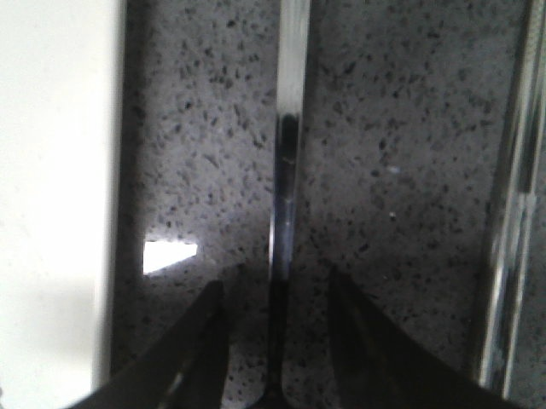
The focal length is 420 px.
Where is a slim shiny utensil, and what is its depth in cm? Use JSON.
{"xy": [499, 294], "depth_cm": 12.3}
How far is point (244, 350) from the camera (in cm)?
12.5
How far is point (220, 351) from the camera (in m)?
0.097
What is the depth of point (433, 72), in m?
0.118
